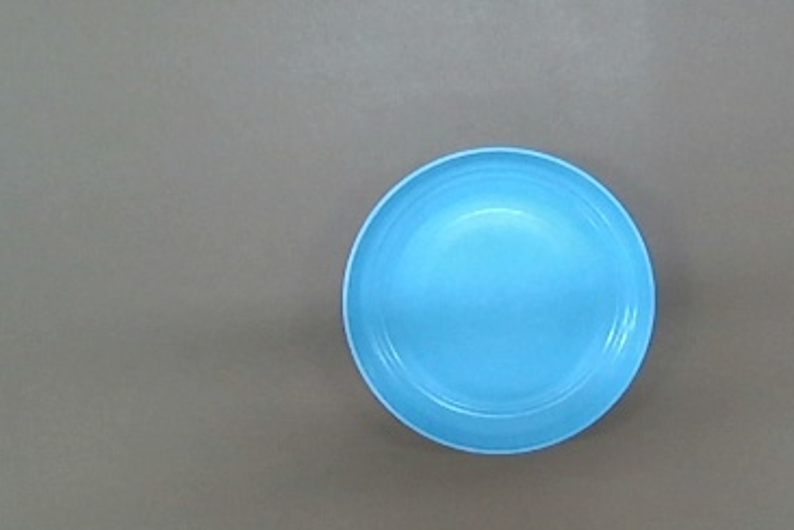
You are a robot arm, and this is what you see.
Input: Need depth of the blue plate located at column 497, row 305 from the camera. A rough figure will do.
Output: approximately 55 cm
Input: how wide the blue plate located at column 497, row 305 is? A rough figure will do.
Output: approximately 20 cm
